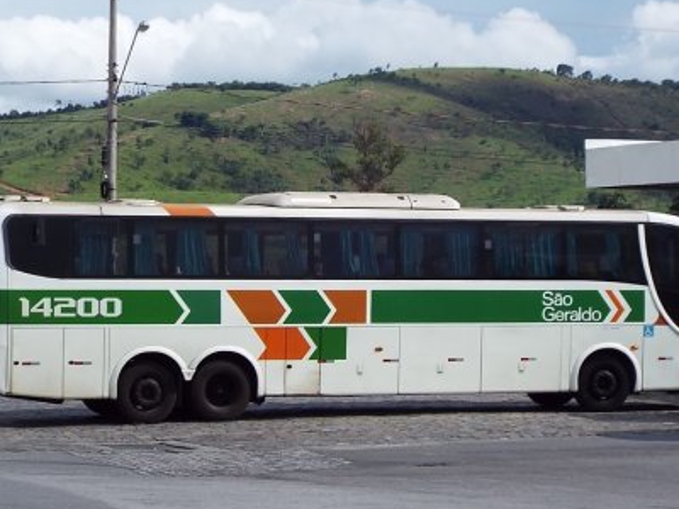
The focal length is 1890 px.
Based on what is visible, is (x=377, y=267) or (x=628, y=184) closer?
(x=377, y=267)

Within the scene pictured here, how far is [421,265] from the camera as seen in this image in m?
27.6

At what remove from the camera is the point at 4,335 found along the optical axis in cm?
2500

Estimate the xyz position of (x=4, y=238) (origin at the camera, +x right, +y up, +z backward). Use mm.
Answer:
(-4444, 214, -25101)

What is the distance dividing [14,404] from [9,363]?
6648mm

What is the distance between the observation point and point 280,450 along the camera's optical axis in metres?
22.0

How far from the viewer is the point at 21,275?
2513 centimetres

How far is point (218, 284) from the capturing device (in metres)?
26.3

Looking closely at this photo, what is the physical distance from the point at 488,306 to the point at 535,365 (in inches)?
46.0

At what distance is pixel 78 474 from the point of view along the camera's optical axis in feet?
62.4

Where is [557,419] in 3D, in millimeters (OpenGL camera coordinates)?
(3114, -2363, -26870)

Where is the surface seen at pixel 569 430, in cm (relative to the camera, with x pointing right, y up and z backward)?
(306, -234, -2503)

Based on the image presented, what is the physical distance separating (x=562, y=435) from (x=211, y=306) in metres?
5.30

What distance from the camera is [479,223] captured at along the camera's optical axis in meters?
27.9

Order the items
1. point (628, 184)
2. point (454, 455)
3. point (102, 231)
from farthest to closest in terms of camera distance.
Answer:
point (628, 184) > point (102, 231) > point (454, 455)

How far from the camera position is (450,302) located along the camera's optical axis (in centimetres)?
2757

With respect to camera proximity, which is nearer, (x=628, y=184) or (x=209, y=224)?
(x=209, y=224)

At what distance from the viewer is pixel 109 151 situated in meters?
49.0

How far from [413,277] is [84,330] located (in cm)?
499

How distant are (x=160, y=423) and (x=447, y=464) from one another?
682 cm

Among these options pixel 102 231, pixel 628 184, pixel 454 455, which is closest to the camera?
pixel 454 455

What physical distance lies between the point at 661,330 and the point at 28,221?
32.2ft

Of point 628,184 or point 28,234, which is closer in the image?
point 28,234
